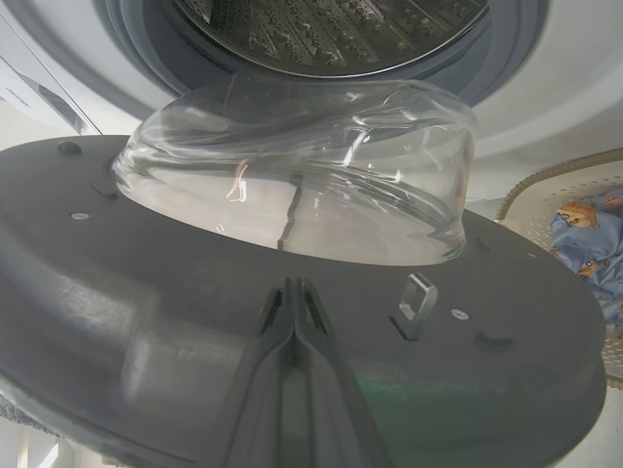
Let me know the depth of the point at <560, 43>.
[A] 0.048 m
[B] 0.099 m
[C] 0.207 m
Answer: C
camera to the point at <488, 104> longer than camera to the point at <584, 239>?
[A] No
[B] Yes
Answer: A
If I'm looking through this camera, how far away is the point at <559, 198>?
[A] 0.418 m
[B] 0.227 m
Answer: A
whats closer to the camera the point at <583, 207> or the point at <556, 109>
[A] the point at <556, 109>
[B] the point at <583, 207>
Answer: A
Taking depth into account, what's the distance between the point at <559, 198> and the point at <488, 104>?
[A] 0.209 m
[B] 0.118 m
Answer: A
